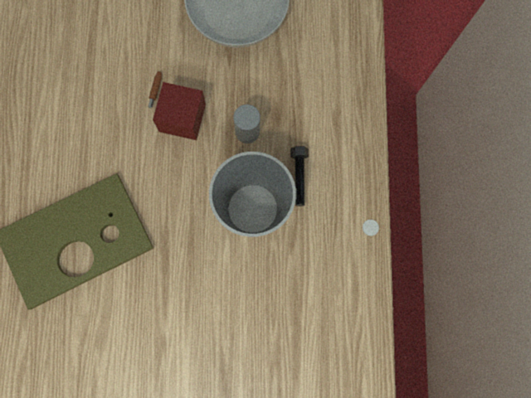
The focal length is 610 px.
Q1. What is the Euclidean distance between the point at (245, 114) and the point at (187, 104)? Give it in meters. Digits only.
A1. 0.07

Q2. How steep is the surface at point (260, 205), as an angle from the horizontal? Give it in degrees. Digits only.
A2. 0

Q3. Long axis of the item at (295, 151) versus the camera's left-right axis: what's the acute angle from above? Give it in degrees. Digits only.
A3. 90

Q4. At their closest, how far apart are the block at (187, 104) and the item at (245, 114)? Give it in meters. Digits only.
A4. 0.04

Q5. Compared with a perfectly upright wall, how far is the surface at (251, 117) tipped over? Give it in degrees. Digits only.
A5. 90

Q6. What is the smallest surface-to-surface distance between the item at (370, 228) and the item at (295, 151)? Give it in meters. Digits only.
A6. 0.07

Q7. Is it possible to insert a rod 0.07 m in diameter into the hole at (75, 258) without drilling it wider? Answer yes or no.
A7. No.

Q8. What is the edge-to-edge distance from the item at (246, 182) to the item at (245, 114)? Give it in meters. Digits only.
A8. 0.04

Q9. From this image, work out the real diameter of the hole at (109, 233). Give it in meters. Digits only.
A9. 0.02

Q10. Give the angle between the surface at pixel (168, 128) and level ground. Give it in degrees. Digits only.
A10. 90

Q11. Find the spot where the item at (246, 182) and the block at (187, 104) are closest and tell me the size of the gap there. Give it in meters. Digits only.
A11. 0.07

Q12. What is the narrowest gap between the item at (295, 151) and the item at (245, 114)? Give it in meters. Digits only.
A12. 0.04

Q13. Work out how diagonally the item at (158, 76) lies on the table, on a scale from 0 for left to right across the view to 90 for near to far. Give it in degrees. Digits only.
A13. 77

